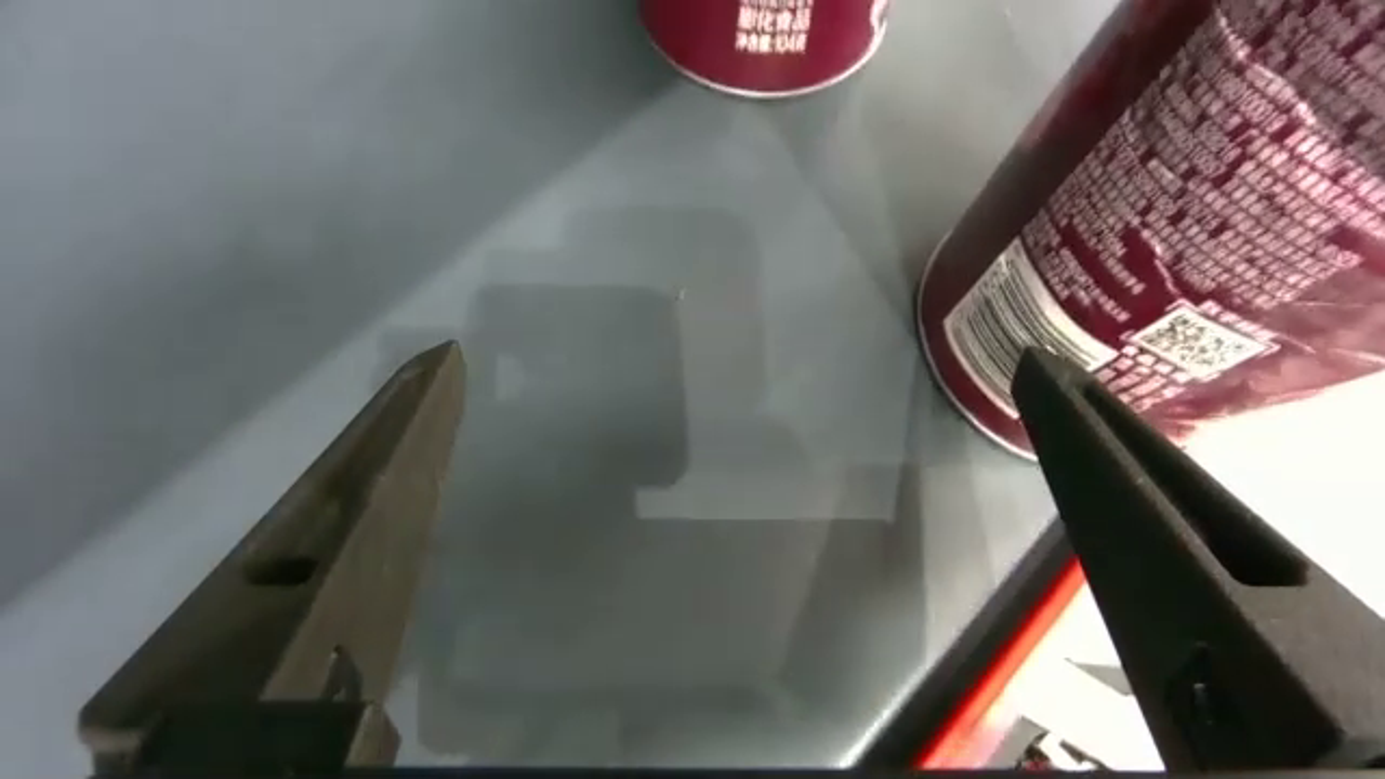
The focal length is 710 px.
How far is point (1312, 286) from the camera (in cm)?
9.6
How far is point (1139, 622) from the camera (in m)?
0.093
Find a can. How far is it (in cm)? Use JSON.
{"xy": [752, 46], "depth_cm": 17.1}
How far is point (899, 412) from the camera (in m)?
0.155
